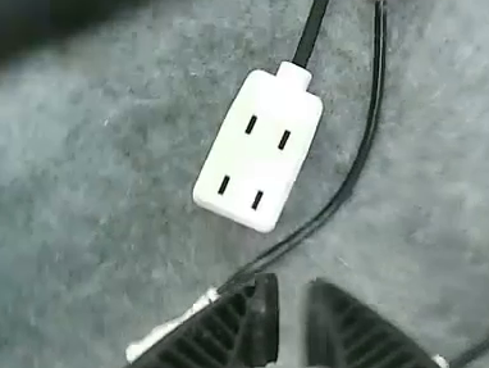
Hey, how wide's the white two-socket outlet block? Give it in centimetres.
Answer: Close to 3.0 cm.
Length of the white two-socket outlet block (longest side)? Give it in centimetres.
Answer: About 5.7 cm.
